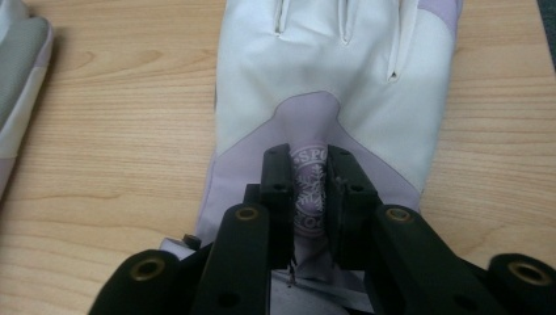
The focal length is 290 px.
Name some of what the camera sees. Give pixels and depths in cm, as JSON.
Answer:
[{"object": "table", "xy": [118, 131], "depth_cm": 17.2}]

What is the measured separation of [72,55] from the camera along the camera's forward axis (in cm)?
19.8

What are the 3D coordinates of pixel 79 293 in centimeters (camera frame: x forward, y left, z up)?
(14.3, 10.0, -6.9)

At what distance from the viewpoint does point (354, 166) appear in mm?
88

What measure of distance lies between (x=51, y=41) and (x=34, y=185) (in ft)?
0.321

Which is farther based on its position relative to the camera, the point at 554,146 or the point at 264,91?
the point at 554,146

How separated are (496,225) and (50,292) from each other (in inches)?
8.62

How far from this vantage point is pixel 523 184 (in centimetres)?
13.1

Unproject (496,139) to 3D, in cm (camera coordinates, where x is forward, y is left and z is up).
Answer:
(14.0, -10.8, 0.9)

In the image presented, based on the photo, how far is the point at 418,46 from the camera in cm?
10.8

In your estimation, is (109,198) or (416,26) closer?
(416,26)

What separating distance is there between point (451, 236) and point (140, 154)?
0.166 metres

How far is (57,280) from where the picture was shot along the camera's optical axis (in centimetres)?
14.7

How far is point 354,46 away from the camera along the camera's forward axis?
0.322ft

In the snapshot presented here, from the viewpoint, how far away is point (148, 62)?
18.7 centimetres

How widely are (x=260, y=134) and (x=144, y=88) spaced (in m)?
0.109

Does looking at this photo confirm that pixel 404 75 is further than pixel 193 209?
No

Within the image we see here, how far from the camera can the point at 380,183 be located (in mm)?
112
